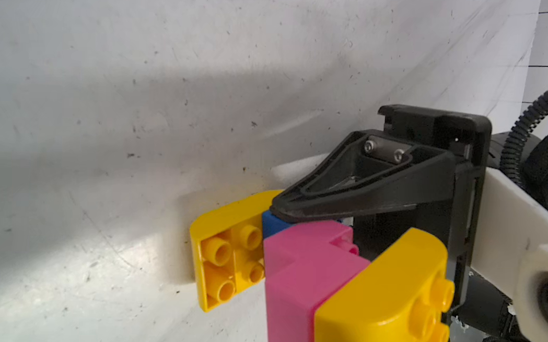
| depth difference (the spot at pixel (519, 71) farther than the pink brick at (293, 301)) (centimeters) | 44.1 |
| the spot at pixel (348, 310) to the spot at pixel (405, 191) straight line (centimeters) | 7.6 |
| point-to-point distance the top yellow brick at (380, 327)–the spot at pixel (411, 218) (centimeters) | 10.2 |
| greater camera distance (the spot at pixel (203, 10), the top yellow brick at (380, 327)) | spot at pixel (203, 10) |
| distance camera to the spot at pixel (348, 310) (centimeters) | 9.3 |
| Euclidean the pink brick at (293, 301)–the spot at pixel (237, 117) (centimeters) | 8.6 |
